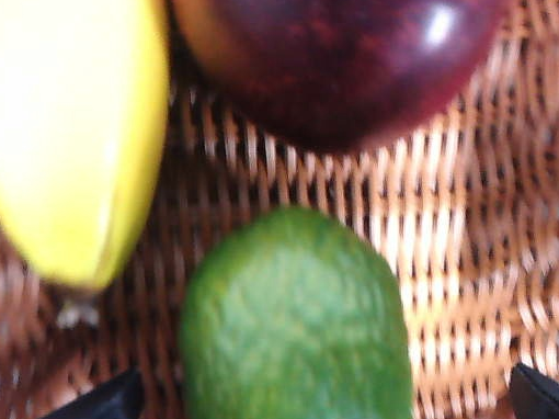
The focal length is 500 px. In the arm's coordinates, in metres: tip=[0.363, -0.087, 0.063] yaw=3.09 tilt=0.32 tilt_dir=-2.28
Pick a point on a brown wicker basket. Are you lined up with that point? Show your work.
Brown wicker basket: at (485, 272)
Where the gripper would land: (332, 379)
Offset right in the image ≈ 0.056 m
Offset up in the image ≈ 0.021 m
Image right, in the arm's axes = (cos(yaw), sin(yaw)) = (cos(3.09), sin(3.09)) = (-0.999, 0.052)
Image up, in the arm's axes = (-sin(yaw), cos(yaw)) = (-0.052, -0.999)
Move = offset right * image right + offset up * image up = 0.056 * (-0.999, 0.052) + 0.021 * (-0.052, -0.999) = (-0.057, -0.018) m
Target = tip + move = (0.363, -0.087) + (-0.057, -0.018) = (0.306, -0.105) m
Length of the move = sqrt((-0.057)^2 + (-0.018)^2) = 0.060 m
Lined up (within 0.02 m)? 0.060 >= 0.02, so no
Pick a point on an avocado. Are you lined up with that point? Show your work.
Avocado: at (296, 371)
Where the gripper would land: (332, 379)
Offset right in the image ≈ -0.012 m
Offset up in the image ≈ 0.009 m
Image right, in the arm's axes = (cos(yaw), sin(yaw)) = (cos(3.09), sin(3.09)) = (-0.999, 0.052)
Image up, in the arm's axes = (-sin(yaw), cos(yaw)) = (-0.052, -0.999)
Move = offset right * image right + offset up * image up = -0.012 * (-0.999, 0.052) + 0.009 * (-0.052, -0.999) = (0.012, -0.010) m
Target = tip + move = (0.363, -0.087) + (0.012, -0.010) = (0.375, -0.097) m
Length of the move = sqrt(0.012^2 + (-0.010)^2) = 0.016 m
Lined up (within 0.02 m)? 0.016 < 0.02, so yes
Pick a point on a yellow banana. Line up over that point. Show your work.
Yellow banana: at (69, 128)
Where the gripper would land: (332, 379)
Offset right in the image ≈ -0.054 m
Offset up in the image ≈ 0.057 m
Image right, in the arm's axes = (cos(yaw), sin(yaw)) = (cos(3.09), sin(3.09)) = (-0.999, 0.052)
Image up, in the arm's axes = (-sin(yaw), cos(yaw)) = (-0.052, -0.999)
Move = offset right * image right + offset up * image up = -0.054 * (-0.999, 0.052) + 0.057 * (-0.052, -0.999) = (0.051, -0.060) m
Target = tip + move = (0.363, -0.087) + (0.051, -0.060) = (0.414, -0.147) m
Length of the move = sqrt(0.051^2 + (-0.060)^2) = 0.079 m
Lined up to begin with (within 0.02 m)? 0.079 >= 0.02, so no
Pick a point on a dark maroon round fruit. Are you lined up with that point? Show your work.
Dark maroon round fruit: at (337, 57)
Where the gripper would land: (332, 379)
Offset right in the image ≈ -0.005 m
Offset up in the image ≈ 0.068 m
Image right, in the arm's axes = (cos(yaw), sin(yaw)) = (cos(3.09), sin(3.09)) = (-0.999, 0.052)
Image up, in the arm's axes = (-sin(yaw), cos(yaw)) = (-0.052, -0.999)
Move = offset right * image right + offset up * image up = -0.005 * (-0.999, 0.052) + 0.068 * (-0.052, -0.999) = (0.001, -0.068) m
Target = tip + move = (0.363, -0.087) + (0.001, -0.068) = (0.364, -0.155) m
Length of the move = sqrt(0.001^2 + (-0.068)^2) = 0.068 m
Lined up (within 0.02 m)? 0.068 >= 0.02, so no
